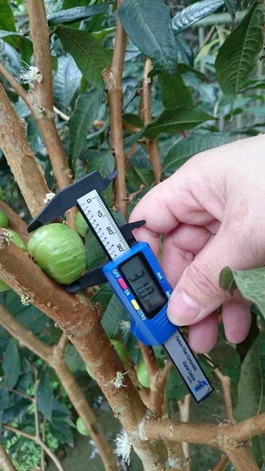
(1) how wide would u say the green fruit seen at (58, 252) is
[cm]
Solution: around 3.4 cm
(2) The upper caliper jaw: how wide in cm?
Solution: around 1.1 cm
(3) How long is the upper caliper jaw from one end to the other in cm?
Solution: around 5.8 cm
